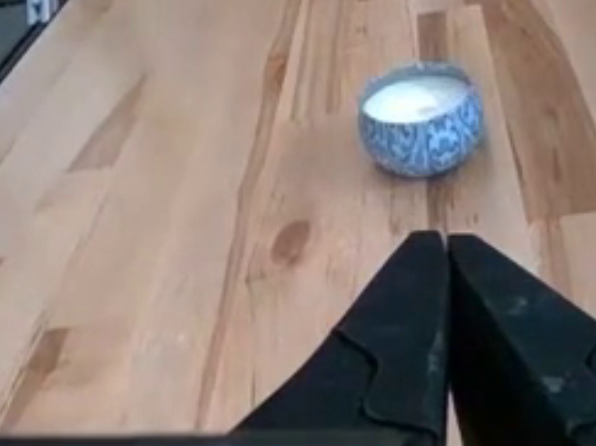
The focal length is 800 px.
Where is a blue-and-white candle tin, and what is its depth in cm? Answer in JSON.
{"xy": [418, 123], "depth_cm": 38.1}
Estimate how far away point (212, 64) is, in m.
0.554
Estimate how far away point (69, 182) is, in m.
0.461
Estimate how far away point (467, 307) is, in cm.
8.5
